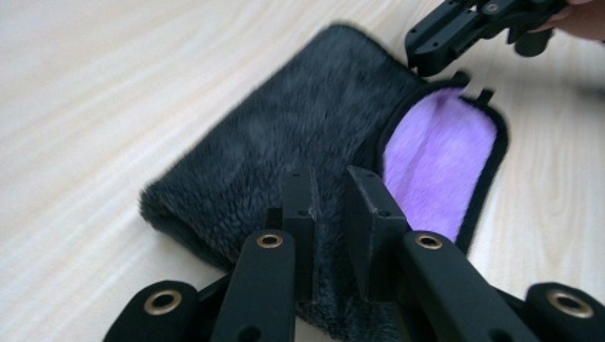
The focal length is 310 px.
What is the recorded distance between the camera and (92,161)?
0.174 metres

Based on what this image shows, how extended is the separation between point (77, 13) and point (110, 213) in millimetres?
200

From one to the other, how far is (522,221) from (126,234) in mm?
230

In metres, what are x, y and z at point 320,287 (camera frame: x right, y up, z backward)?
(0.007, -0.046, -0.121)

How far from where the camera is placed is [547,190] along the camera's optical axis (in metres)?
0.213

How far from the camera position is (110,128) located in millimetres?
189

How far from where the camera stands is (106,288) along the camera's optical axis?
137 mm

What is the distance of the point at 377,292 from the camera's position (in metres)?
0.079

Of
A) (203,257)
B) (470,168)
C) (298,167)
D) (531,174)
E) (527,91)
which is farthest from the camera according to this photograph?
(527,91)

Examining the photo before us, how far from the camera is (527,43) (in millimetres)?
241

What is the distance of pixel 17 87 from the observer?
19.8 centimetres

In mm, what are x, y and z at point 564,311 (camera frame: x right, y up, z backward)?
(45, -24, -53)

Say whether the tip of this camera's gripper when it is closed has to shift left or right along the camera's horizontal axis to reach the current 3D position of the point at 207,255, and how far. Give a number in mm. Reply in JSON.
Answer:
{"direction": "left", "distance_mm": 51}

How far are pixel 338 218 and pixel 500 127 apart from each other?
0.160 m

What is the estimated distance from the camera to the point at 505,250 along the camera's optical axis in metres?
0.180

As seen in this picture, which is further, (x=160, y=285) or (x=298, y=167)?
(x=298, y=167)

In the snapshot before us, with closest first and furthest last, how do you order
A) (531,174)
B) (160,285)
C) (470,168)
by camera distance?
(160,285)
(470,168)
(531,174)

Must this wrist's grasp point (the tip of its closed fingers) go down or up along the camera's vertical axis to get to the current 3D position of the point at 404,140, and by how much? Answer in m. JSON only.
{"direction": "up", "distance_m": 0.027}

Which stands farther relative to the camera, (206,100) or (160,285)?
(206,100)

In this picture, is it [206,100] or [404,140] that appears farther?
[206,100]

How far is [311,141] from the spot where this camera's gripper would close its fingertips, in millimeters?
76

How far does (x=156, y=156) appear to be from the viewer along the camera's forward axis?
18.3 cm

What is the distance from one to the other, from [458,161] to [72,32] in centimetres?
30.0

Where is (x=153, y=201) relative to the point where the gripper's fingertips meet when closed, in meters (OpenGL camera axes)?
(-0.073, -0.006, -0.019)

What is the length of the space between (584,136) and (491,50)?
4.79 inches

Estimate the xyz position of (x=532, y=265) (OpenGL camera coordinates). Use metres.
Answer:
(0.132, -0.054, -0.177)

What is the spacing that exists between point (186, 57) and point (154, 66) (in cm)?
2.5
